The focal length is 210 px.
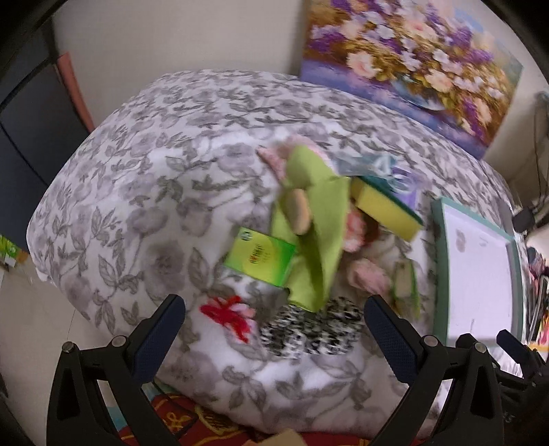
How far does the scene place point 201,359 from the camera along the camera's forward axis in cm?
18.3

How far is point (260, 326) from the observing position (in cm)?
20.1

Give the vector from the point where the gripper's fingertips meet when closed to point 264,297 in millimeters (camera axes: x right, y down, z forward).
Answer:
(-9, 30, 85)

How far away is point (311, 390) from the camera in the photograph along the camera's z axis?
0.170 metres

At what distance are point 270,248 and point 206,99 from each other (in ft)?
1.310

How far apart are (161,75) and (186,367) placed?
0.837 meters

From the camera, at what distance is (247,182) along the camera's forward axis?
28.0cm

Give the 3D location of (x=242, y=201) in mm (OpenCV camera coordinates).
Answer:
(-40, -43, 266)

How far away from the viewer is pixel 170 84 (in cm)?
45.3

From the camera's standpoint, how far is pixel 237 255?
0.211 meters

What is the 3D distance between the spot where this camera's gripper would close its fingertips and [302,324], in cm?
7.3

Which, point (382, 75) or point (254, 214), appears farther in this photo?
point (382, 75)

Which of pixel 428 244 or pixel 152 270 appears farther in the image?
pixel 428 244

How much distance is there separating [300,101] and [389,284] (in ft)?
1.323

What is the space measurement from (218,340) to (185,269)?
88 millimetres

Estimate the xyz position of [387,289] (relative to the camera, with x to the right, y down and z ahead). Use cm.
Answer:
(10.6, 5.0, 17.2)

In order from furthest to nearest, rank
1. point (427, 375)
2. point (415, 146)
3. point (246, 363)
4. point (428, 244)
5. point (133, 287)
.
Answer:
point (415, 146)
point (428, 244)
point (133, 287)
point (246, 363)
point (427, 375)

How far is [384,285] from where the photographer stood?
6.65 inches

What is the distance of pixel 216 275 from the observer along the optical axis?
224 millimetres

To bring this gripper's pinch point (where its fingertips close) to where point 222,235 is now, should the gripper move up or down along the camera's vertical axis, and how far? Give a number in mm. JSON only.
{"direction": "up", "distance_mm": 35}

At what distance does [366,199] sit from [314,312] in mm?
120

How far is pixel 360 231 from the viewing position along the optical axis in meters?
0.214

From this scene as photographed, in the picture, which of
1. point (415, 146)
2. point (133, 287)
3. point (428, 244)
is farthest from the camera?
point (415, 146)

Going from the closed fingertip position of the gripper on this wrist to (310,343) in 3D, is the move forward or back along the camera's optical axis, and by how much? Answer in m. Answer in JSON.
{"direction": "forward", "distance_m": 0.027}

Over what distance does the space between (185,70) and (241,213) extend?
641mm

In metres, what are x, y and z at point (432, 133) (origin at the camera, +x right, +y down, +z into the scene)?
(0.410, -0.264, 0.382)

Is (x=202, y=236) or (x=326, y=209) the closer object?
(x=326, y=209)
